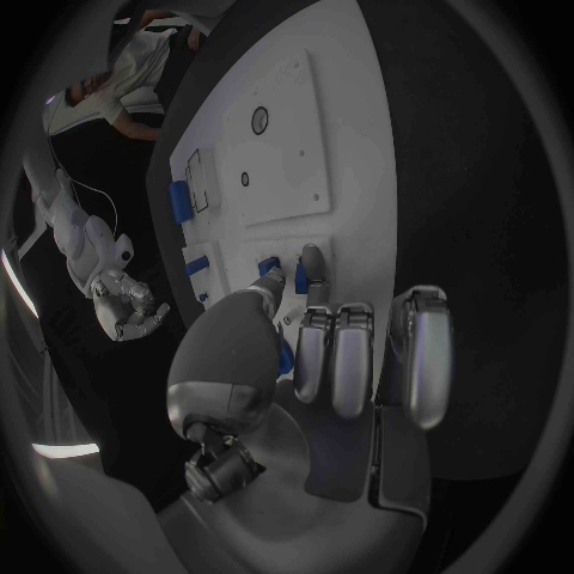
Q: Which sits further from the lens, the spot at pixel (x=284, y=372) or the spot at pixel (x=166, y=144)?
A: the spot at pixel (x=166, y=144)
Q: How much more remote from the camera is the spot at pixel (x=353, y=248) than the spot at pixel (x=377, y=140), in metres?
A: 0.039 meters
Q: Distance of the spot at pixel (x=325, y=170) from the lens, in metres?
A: 0.102 meters
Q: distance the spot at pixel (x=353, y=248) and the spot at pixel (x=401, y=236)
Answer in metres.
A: 0.037 meters
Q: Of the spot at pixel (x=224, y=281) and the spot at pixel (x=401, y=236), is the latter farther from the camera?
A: no
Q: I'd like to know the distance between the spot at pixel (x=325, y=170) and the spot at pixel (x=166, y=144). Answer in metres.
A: 0.399 meters
